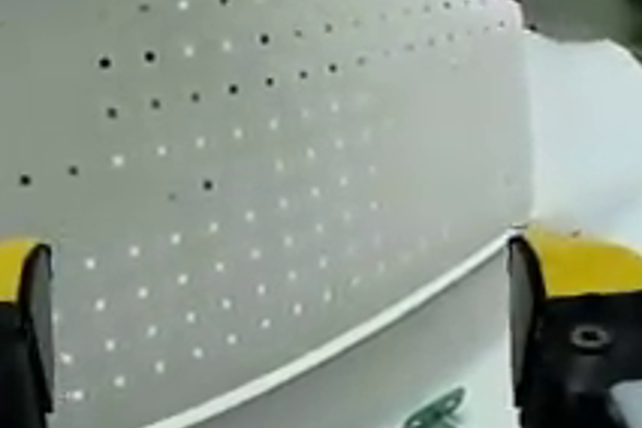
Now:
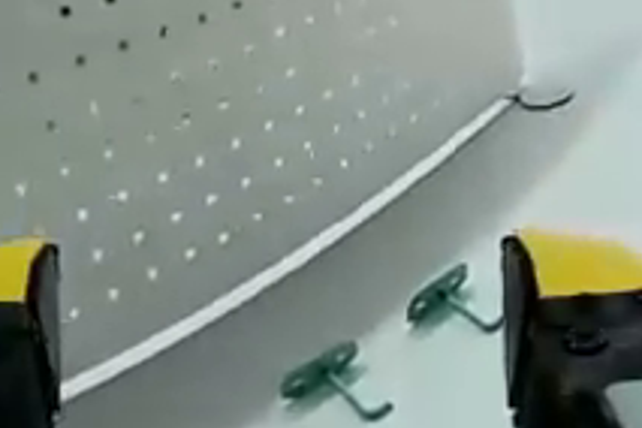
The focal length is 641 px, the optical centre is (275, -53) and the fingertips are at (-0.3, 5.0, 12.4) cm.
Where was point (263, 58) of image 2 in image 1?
[287, 173]
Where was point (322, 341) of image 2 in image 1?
out of view
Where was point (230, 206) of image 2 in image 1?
[241, 311]
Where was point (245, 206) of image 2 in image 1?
[256, 313]
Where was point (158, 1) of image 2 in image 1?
[187, 106]
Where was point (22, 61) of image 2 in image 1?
[54, 155]
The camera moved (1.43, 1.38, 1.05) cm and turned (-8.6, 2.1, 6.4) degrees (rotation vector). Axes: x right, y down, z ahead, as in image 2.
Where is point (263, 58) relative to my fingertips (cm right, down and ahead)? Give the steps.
Match in image 1: (287, 173)
Lens distortion: too large to triangulate
Depth ≈ 37.7 cm
Right of the camera = (x − centre x) × depth ÷ focal length = (263 − 275) × 37.7 ÷ 641 = -0.7 cm
Down from the camera = (y − centre y) × depth ÷ focal length = (58 − (-53)) × 37.7 ÷ 641 = 6.5 cm
Offset = (right, down, depth) − fingertips = (-0.7, 6.5, 37.7) − (-0.3, 5.0, 12.4) = (-0.4, 1.5, 25.3) cm
Between the fingers? no
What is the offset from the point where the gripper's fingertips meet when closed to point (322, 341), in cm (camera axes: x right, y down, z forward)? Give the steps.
Match in image 1: out of view, so can't triangulate
Depth ≈ 29.7 cm
Right of the camera ≈ 2.6 cm
Down from the camera ≈ 21.2 cm
Offset = (right, down, depth) − fingertips = (2.6, 21.2, 29.7) − (-0.3, 5.0, 12.4) = (2.9, 16.2, 17.3) cm
Between the fingers? no
